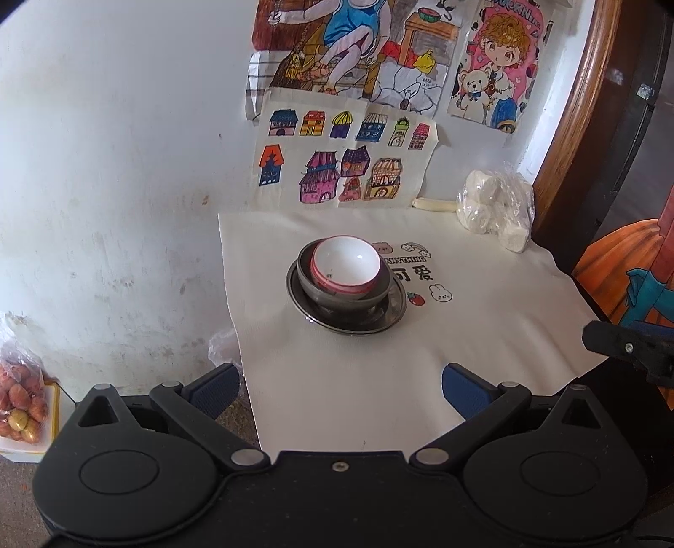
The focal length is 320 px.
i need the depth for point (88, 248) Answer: Its depth is about 45.2 cm.
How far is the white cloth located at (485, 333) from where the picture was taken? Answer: 44.9 cm, roughly.
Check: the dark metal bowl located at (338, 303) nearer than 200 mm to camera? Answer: No.
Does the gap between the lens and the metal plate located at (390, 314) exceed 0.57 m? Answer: No.
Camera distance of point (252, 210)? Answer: Close to 55.8 cm.
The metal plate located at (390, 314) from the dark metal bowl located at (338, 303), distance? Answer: ~7.7 cm
